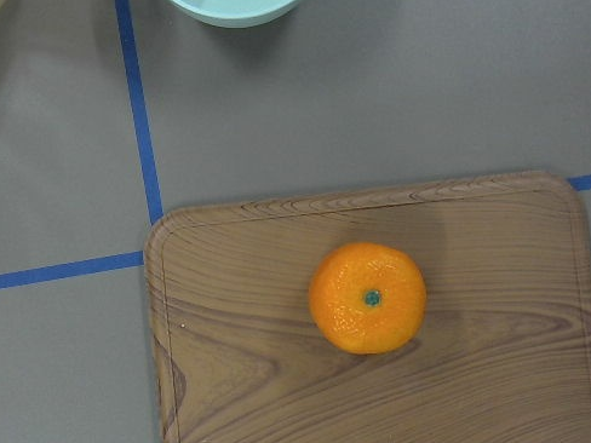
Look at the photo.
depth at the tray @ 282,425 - 37.1 centimetres
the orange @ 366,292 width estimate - 6.8 centimetres
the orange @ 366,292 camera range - 32.9 centimetres
